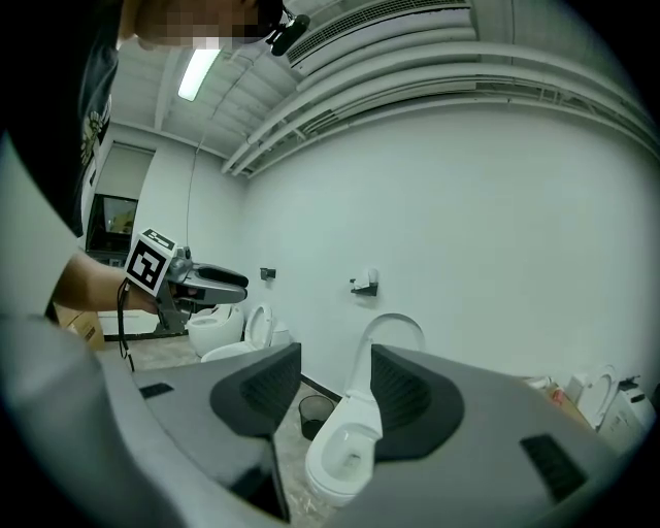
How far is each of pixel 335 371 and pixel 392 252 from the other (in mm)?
1077

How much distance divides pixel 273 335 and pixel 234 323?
80.7cm

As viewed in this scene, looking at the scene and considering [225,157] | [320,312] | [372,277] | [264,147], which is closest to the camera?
[372,277]

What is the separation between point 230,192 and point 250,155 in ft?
2.738

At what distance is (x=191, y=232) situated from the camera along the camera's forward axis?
1785mm

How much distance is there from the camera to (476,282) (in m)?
0.694

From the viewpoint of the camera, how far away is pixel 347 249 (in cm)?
120.0

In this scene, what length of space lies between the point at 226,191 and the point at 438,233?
2.941 meters

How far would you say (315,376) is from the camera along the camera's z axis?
4.287ft

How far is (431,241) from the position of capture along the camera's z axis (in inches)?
33.82

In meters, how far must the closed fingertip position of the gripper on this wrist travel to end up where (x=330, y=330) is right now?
1.225

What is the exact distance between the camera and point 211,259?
6.742 feet

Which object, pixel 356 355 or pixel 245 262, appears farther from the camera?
pixel 245 262

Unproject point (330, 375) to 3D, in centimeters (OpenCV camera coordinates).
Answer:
(-1.6, 95.3, 121.2)

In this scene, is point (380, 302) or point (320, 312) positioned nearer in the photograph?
point (380, 302)

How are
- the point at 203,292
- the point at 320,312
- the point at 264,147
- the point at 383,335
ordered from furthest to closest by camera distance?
the point at 264,147 > the point at 320,312 > the point at 383,335 > the point at 203,292

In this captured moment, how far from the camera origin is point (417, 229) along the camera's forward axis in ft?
2.994

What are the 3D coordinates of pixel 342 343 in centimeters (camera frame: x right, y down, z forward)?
(8.4, 60.7, 116.7)

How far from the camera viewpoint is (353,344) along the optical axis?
111.5 centimetres

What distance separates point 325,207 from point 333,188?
195 millimetres

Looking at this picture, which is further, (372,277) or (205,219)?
(205,219)

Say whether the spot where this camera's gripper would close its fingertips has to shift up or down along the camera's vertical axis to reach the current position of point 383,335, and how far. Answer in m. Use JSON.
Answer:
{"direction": "down", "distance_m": 0.322}

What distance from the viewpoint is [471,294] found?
70.7cm

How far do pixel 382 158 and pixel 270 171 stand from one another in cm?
169.2

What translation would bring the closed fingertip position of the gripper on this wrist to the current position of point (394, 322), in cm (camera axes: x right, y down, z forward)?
(34.4, 24.2, 67.9)

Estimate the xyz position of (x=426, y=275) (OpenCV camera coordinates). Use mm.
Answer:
(577, 49, 869)

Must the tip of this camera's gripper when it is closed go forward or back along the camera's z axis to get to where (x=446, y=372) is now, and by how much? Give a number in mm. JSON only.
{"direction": "back", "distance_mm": 47}
